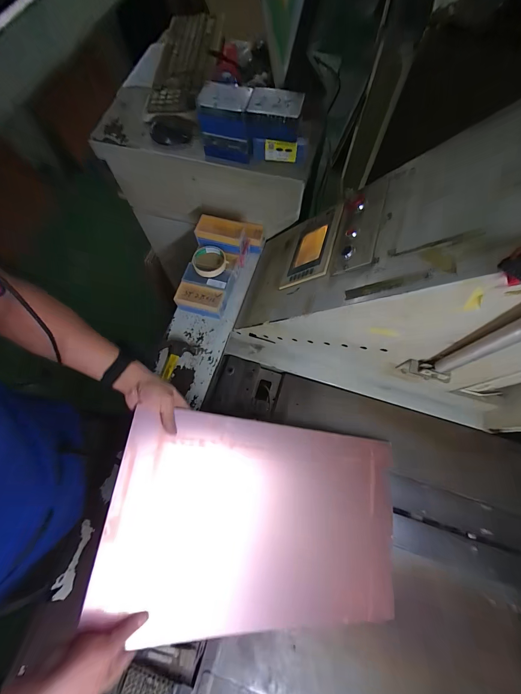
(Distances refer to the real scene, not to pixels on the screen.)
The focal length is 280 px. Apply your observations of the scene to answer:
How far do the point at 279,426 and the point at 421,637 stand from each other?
0.529m

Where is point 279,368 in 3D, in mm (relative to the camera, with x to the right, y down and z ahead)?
(51, 61, 770)

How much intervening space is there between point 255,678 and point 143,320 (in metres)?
1.470

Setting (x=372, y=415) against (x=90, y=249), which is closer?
(x=372, y=415)

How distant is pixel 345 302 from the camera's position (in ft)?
1.535

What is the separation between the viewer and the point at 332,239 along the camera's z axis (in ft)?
1.859

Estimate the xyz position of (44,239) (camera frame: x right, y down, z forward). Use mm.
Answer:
(-1038, -515, 1336)

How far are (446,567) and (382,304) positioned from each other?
635 millimetres

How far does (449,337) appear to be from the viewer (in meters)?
0.463

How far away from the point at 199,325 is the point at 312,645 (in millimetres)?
742

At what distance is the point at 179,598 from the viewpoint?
468 millimetres

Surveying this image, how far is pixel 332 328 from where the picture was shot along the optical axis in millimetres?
563

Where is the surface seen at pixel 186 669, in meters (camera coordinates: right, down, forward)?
(-0.147, 0.644, 0.555)

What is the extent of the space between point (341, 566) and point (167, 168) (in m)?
0.989

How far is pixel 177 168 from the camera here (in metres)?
0.702

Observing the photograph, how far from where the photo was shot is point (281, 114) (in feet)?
1.824

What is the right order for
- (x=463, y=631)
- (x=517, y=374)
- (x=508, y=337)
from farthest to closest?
(x=463, y=631)
(x=517, y=374)
(x=508, y=337)

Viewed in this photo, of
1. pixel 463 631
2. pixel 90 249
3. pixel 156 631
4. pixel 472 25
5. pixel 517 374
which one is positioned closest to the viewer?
pixel 156 631

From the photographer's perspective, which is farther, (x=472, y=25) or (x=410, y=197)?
(x=472, y=25)

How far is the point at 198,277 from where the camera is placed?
732mm

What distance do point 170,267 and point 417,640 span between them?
1409mm

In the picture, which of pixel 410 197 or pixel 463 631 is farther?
pixel 463 631

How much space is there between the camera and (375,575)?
56.5cm
